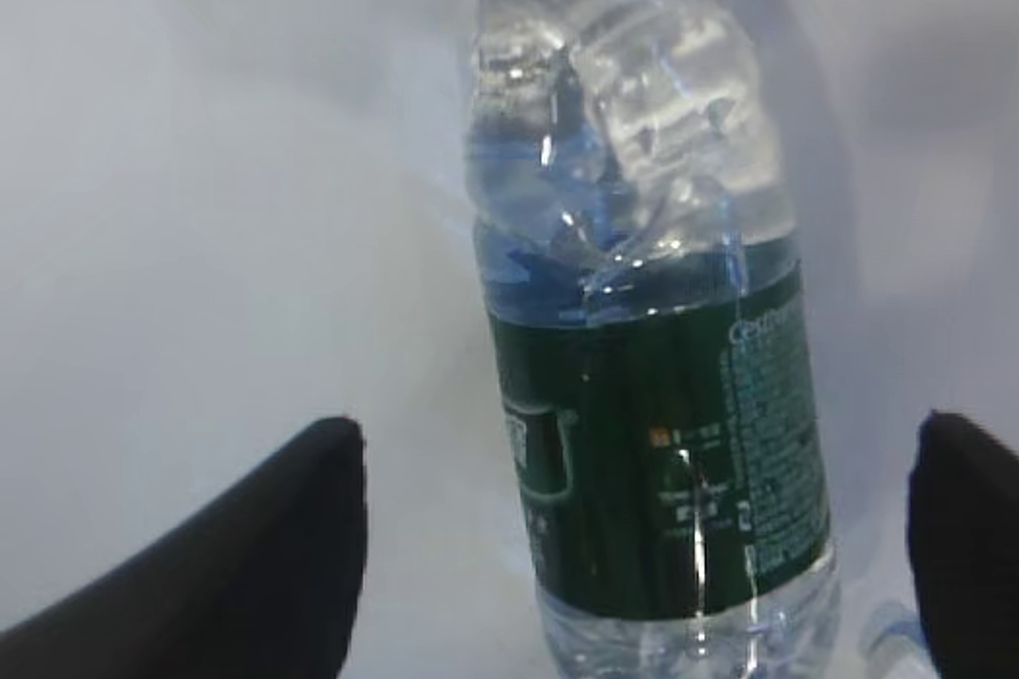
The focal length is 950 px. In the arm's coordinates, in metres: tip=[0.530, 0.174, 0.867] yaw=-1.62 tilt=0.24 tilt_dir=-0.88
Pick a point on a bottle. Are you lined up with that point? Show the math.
Bottle: pixel (635, 245)
Where the gripper would land: (595, 375)
Offset right in the picture ≈ 0.008 m
Offset up in the picture ≈ 0.021 m
Picture right, in the arm's axes = (cos(yaw), sin(yaw)) = (cos(-1.62), sin(-1.62)) = (-0.049, -0.999)
Picture up, in the arm's axes = (-sin(yaw), cos(yaw)) = (0.999, -0.049)
Move = offset right × picture right + offset up × picture up = 0.008 × (-0.049, -0.999) + 0.021 × (0.999, -0.049) = (0.021, -0.009) m
Target = tip + move = (0.530, 0.174) + (0.021, -0.009) = (0.551, 0.165) m
Distance to move = √(0.021² + (-0.009)²) = 0.023 m
Lined up (within 0.02 m)? 0.023 ≥ 0.02, so no
